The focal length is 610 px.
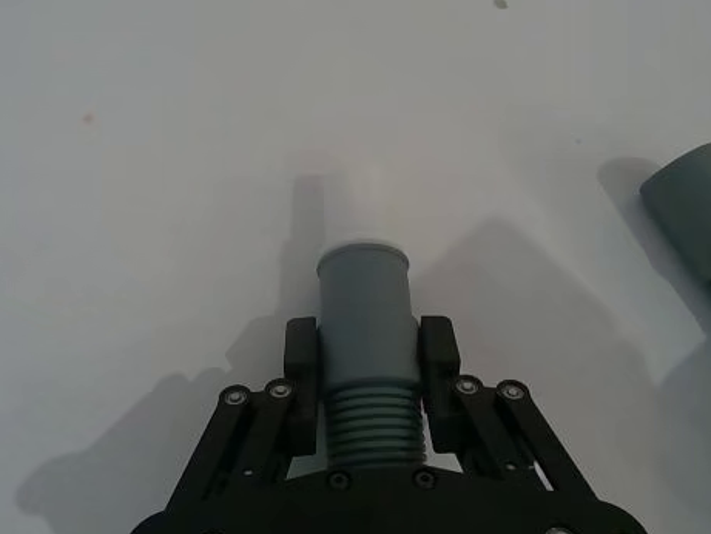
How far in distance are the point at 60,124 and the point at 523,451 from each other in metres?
0.147

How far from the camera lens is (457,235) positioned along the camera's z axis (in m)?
0.192

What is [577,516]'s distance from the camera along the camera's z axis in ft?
0.349

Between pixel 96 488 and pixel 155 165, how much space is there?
3.38 inches

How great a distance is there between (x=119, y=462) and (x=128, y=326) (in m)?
0.034

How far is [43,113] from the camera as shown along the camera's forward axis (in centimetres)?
16.5

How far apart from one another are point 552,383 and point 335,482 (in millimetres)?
91

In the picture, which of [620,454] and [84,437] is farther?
[620,454]

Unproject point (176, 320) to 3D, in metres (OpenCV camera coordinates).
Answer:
(-0.047, 0.014, 0.159)

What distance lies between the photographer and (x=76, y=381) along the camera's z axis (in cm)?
14.7

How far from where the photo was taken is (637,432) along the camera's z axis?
183 mm

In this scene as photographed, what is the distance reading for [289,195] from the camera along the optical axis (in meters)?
0.179

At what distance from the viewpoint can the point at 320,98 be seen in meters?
0.194

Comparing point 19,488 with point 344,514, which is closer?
point 344,514

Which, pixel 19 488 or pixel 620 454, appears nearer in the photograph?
pixel 19 488

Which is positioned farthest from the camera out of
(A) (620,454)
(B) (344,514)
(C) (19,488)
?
(A) (620,454)

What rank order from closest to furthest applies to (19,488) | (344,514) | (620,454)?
(344,514) < (19,488) < (620,454)

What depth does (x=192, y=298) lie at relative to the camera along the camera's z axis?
16.2cm

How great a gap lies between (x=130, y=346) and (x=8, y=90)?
7.9 cm

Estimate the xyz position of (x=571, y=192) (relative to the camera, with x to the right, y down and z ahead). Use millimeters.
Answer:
(74, -26, 208)

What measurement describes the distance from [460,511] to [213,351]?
0.261ft

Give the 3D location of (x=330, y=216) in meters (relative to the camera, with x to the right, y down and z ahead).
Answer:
(-0.007, -0.015, 0.181)

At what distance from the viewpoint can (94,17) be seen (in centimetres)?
17.9
